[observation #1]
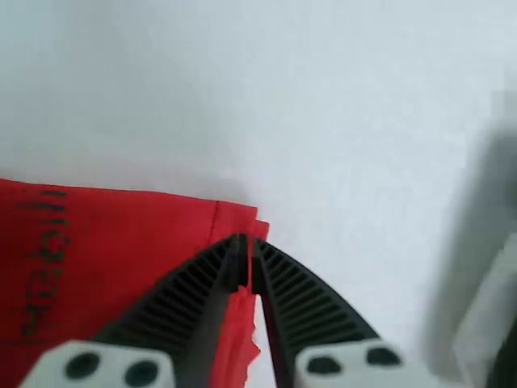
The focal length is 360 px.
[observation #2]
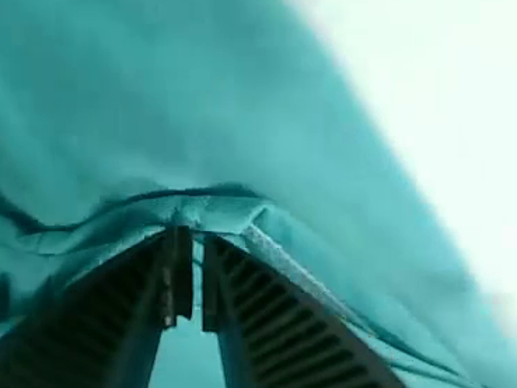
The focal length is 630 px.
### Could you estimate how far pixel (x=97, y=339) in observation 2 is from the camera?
98mm

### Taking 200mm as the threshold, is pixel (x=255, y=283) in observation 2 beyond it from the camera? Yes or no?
no

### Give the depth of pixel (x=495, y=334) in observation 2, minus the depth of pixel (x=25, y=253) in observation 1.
27mm

